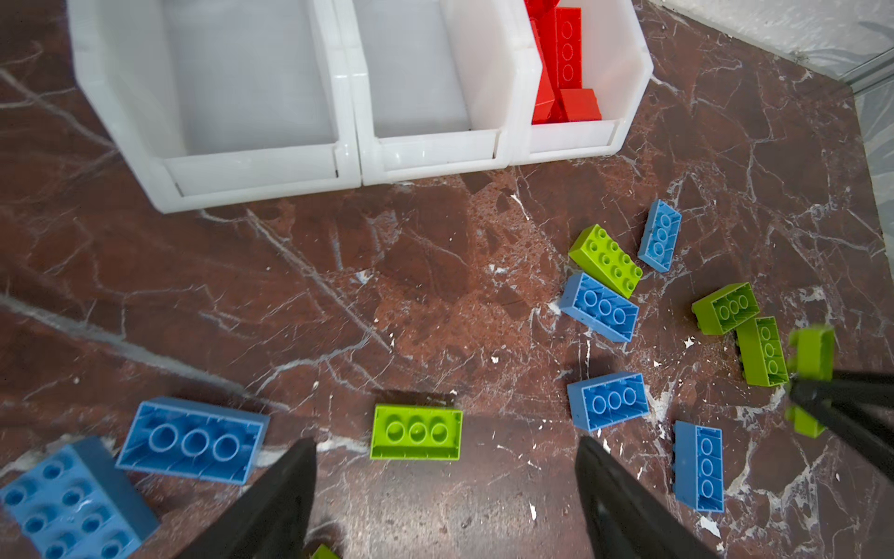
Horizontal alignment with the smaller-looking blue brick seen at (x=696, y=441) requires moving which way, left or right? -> Right.
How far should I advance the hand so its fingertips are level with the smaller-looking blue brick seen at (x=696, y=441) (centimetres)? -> 12.4 centimetres.
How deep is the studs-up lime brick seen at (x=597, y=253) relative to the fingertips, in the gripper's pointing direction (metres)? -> 0.200 metres.
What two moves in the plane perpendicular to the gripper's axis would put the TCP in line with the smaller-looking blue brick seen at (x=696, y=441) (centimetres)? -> Right: 22.5 centimetres / down: 15.7 centimetres.
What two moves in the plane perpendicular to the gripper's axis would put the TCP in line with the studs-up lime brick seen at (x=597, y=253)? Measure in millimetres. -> Right: 141 millimetres / down: 21 millimetres.
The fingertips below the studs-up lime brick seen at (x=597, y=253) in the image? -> Yes.
